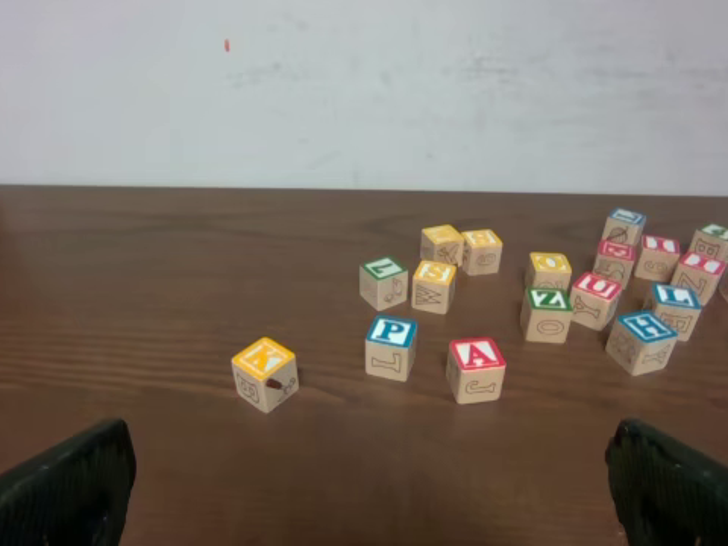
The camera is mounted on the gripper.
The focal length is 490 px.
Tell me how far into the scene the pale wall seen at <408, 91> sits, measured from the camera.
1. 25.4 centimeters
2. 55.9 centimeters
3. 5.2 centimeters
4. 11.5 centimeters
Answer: 2
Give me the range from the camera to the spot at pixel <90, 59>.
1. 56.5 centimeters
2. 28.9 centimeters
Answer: 1
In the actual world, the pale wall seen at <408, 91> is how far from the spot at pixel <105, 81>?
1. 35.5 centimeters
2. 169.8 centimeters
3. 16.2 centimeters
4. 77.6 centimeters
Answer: 1
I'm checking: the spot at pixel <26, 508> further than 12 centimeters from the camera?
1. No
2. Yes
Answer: 1
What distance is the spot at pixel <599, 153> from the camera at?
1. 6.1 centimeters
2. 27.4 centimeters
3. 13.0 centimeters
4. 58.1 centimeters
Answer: 4
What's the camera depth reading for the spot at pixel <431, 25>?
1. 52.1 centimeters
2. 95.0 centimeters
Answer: 1
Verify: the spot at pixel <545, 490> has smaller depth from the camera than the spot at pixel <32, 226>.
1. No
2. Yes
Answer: 2
